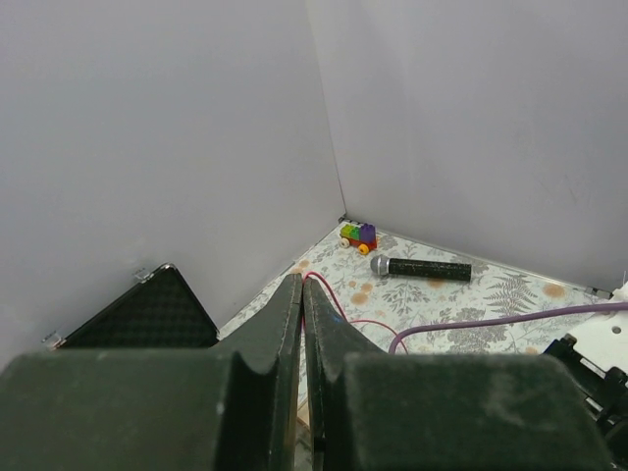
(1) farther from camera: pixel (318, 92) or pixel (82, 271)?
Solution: pixel (318, 92)
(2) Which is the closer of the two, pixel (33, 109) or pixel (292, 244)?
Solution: pixel (33, 109)
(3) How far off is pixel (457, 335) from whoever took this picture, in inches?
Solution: about 30.3 inches
